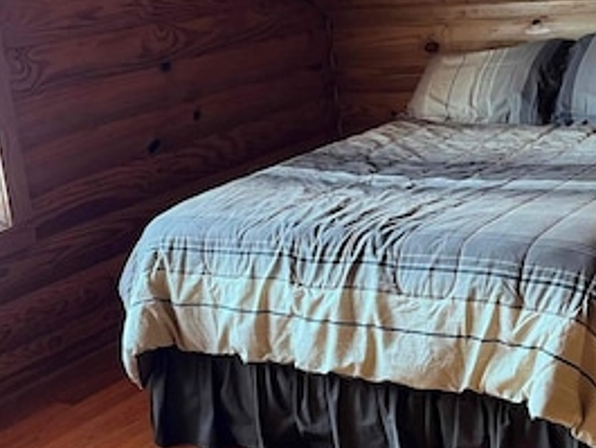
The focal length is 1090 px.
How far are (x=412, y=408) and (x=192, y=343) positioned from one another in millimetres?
626

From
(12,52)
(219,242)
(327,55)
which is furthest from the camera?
(327,55)

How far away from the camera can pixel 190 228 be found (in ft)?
9.28

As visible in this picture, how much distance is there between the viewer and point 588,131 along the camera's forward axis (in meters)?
3.35

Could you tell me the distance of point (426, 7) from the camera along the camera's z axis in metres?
4.32

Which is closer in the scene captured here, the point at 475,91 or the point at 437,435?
the point at 437,435

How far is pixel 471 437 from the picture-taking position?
245 cm

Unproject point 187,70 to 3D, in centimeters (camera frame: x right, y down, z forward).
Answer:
(-40, -55, 395)

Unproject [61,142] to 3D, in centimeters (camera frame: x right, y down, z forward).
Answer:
(-75, -26, 351)

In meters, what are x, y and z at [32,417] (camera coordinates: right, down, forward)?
(-0.76, 0.56, 3.26)

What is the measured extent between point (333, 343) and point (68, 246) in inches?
52.1

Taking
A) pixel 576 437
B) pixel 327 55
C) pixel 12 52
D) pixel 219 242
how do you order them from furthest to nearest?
pixel 327 55, pixel 12 52, pixel 219 242, pixel 576 437

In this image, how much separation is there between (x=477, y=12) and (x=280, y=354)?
6.73ft

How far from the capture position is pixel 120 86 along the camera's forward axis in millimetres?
3689

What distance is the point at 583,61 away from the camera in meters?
3.60

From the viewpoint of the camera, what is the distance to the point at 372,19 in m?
4.50

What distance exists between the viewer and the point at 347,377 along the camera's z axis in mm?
2584

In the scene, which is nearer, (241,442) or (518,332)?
(518,332)

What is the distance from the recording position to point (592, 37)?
3.68 meters

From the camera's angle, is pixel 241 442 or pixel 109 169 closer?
pixel 241 442

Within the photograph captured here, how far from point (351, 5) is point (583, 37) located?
3.63 feet

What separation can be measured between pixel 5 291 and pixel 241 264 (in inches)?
39.8

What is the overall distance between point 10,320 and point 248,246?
1052 millimetres
